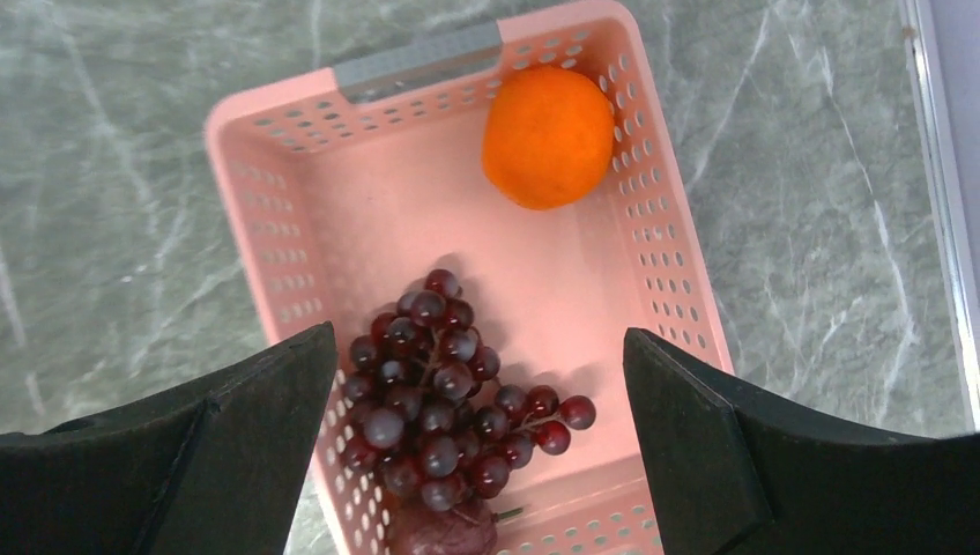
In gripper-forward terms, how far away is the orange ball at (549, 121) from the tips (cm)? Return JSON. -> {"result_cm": 13.1}
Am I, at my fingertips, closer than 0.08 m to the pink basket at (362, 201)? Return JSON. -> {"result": false}
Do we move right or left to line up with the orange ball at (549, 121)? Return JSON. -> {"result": "right"}
